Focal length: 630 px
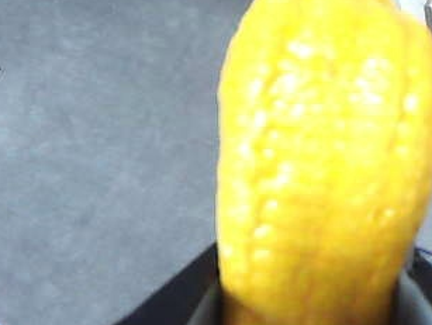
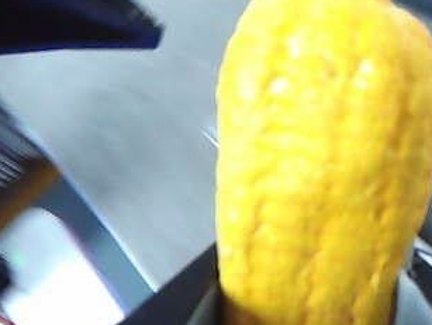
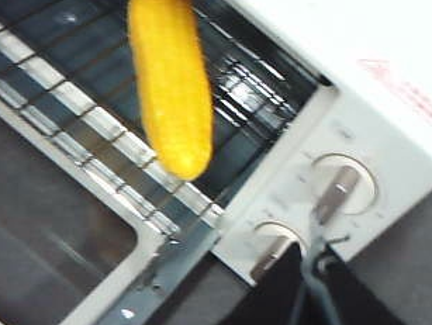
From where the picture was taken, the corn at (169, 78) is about 36.5 cm away.
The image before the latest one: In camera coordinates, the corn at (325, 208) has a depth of 9.7 cm.
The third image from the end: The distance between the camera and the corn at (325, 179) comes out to 9.4 cm.
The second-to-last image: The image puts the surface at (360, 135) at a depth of 9.4 cm.
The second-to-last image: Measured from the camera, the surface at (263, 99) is 9.6 cm away.
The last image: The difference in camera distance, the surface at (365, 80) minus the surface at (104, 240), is -14.5 cm.
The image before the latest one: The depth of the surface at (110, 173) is 61.7 cm.
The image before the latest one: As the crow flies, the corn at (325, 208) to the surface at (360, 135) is 1.3 cm.
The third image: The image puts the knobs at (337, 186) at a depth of 30.0 cm.
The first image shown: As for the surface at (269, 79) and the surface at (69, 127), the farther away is the surface at (69, 127).
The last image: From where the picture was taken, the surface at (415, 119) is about 28.8 cm away.
